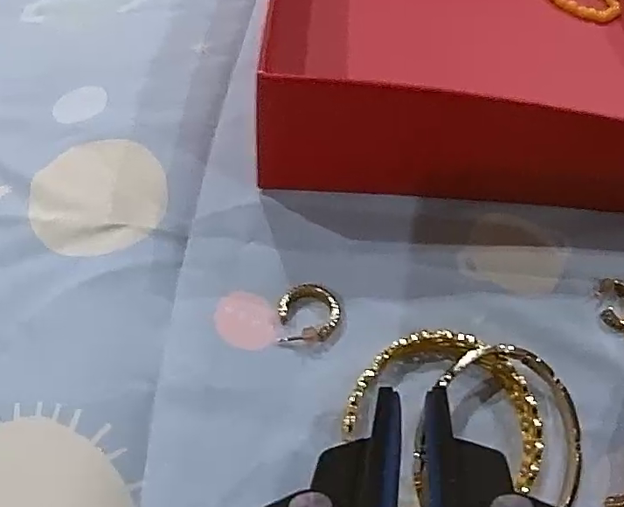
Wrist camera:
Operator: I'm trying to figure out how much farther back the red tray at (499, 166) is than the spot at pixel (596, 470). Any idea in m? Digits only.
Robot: 0.034
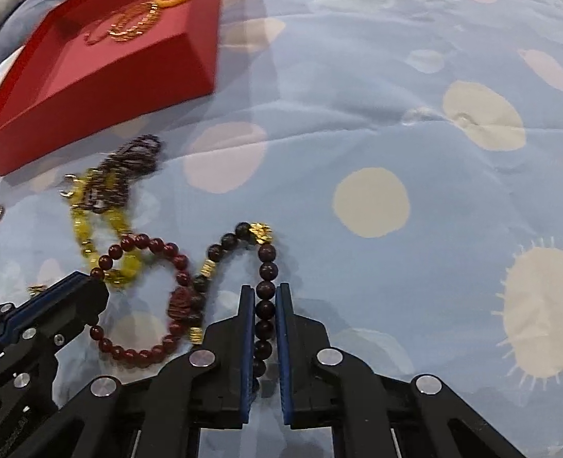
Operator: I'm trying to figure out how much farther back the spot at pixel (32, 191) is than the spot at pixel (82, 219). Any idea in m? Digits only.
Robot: 0.027
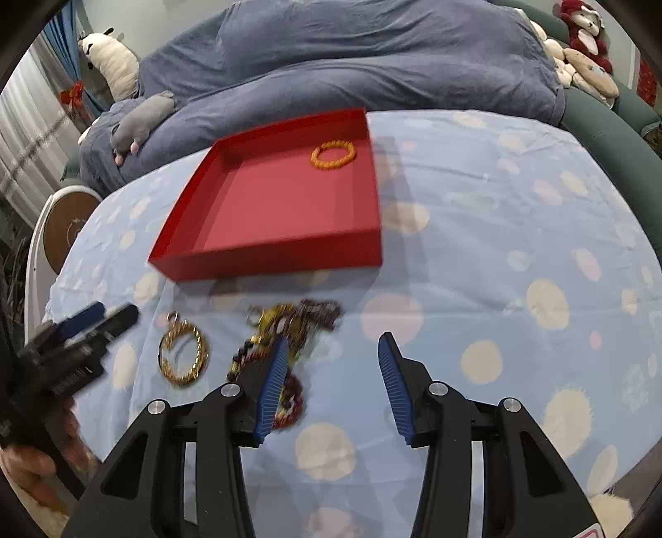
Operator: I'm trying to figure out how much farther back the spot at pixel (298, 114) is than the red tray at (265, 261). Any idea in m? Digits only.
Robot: 0.508
